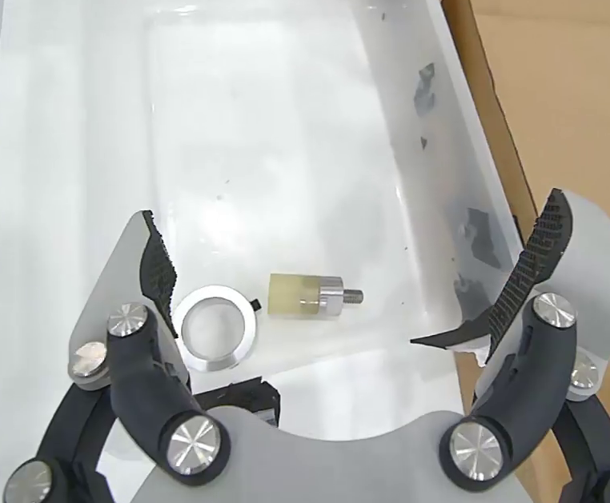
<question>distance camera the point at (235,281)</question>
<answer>~0.262m</answer>
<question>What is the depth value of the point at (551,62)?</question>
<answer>~0.256m</answer>
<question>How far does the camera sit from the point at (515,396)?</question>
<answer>~0.069m</answer>
